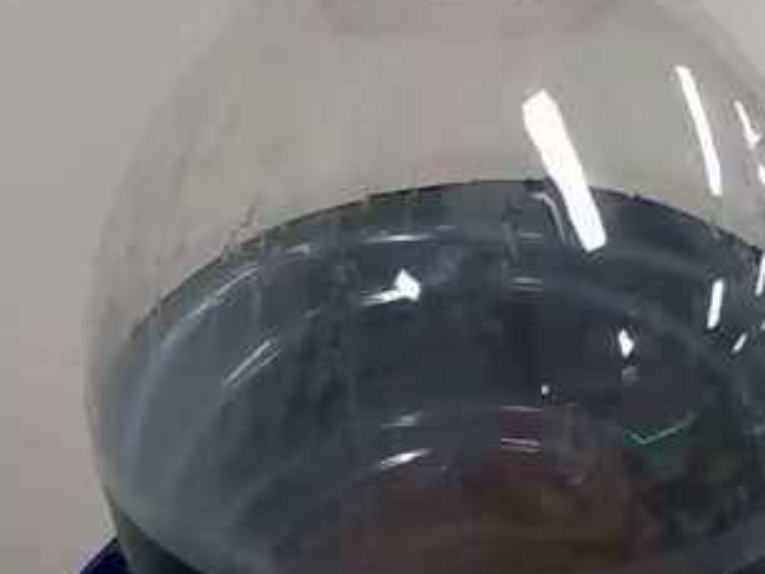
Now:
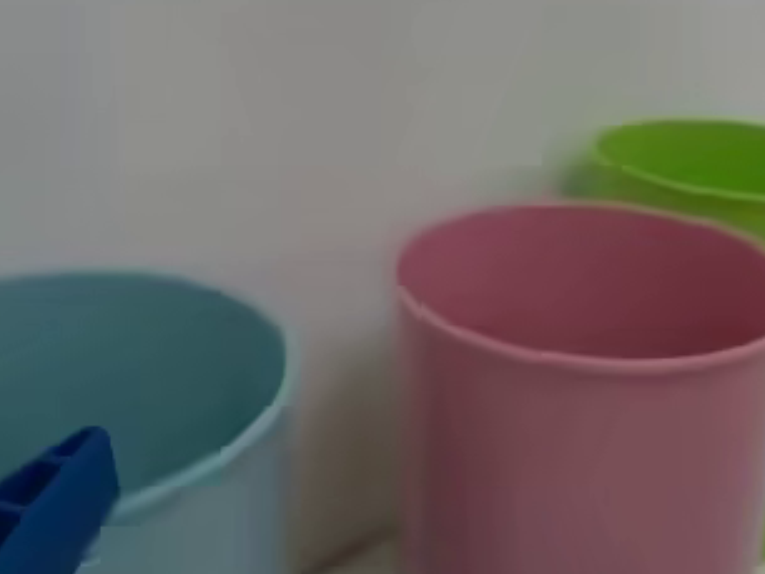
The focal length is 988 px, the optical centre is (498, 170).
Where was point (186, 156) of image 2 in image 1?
out of view
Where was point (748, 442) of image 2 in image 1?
out of view
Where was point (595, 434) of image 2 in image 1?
out of view
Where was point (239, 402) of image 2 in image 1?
out of view
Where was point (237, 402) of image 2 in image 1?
out of view
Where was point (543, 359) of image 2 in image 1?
out of view
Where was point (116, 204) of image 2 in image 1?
out of view
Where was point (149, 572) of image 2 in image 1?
out of view
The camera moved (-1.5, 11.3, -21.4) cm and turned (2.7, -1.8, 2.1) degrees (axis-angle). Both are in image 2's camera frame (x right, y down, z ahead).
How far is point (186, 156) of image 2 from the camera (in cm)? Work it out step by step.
Same point in image 1: out of view, so can't triangulate
Estimated depth ≈ 42.6 cm
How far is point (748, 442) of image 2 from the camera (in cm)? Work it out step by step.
Same point in image 1: out of view, so can't triangulate
Estimated depth ≈ 35.0 cm
